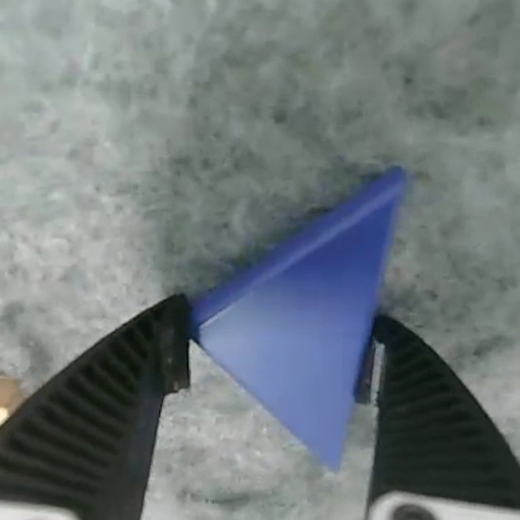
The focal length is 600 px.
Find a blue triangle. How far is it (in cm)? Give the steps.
Location: (312, 306)
Edges: (219, 285), (371, 319)
Apparent size = sqrt((371 - 219)^2 + (319 - 285)^2) = 156 px
True size ≈ 2.8 cm
Distance from the camera = focal length * true size / apparent size = 600 * 2.8 / 156 = 10.8 cm
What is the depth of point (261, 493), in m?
0.14
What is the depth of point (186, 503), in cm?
14.1
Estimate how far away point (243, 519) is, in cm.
14.3
